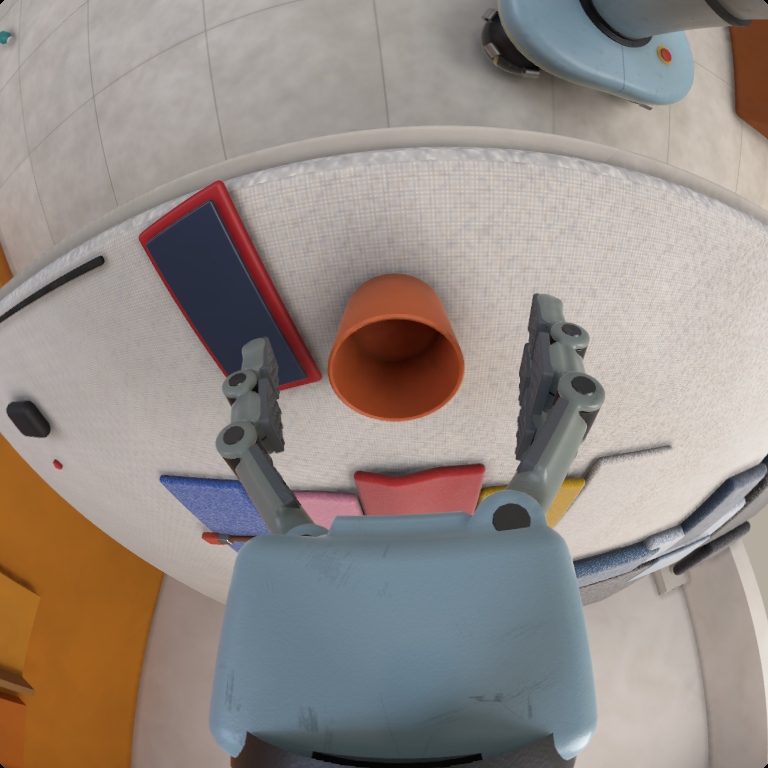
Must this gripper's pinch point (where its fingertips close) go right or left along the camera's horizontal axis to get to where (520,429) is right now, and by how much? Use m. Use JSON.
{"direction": "right", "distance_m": 0.045}

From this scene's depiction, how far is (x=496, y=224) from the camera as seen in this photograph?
0.170 metres

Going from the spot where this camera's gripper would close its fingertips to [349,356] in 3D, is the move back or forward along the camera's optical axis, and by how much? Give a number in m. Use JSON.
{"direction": "forward", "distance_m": 0.059}

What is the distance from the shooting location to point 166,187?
170 mm

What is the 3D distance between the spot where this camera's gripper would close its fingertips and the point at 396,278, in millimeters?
58

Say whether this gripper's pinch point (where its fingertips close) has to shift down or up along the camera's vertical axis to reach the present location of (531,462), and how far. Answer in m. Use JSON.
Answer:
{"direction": "down", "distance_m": 0.036}

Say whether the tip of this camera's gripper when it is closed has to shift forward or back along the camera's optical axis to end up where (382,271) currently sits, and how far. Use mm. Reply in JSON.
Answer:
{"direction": "forward", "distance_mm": 48}

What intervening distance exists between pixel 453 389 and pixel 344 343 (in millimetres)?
72

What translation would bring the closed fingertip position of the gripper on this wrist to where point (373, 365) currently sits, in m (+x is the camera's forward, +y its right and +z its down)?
(0.076, -0.014, 0.006)

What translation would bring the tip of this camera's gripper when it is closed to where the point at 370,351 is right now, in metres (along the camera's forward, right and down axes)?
(0.078, -0.016, -0.004)

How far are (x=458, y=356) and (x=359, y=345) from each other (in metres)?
0.080

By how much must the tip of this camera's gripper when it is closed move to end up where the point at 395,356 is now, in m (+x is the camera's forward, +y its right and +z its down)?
(0.080, 0.001, 0.000)

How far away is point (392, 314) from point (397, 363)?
0.083 metres

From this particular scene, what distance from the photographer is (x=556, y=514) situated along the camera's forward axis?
384mm

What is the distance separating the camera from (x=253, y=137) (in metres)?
0.643

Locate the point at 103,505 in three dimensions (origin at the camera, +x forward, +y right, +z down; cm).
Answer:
(49.9, -62.6, 27.1)

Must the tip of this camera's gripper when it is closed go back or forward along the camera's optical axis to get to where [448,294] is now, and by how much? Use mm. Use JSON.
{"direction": "forward", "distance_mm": 58}

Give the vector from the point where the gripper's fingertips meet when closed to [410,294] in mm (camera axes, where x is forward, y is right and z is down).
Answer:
(22, 7, -28)

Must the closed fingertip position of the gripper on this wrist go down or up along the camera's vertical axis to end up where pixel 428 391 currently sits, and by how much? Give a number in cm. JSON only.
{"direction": "down", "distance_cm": 2.3}

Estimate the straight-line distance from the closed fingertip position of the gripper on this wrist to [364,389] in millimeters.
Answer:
63
